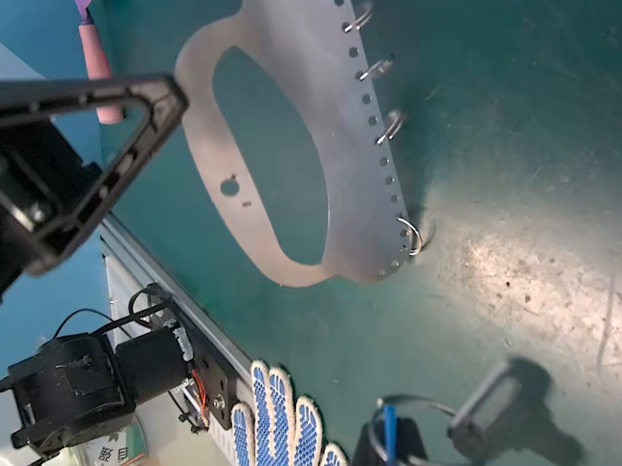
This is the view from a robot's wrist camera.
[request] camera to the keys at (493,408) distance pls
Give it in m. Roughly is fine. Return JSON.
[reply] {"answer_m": 0.21}
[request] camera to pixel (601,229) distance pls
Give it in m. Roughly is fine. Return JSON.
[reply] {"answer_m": 0.15}
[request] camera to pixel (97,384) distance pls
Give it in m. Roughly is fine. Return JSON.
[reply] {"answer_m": 0.44}
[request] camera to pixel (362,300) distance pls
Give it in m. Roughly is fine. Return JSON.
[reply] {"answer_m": 0.27}
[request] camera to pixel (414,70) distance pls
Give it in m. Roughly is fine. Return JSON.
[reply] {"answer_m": 0.20}
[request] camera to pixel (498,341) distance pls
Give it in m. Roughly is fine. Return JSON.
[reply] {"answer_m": 0.20}
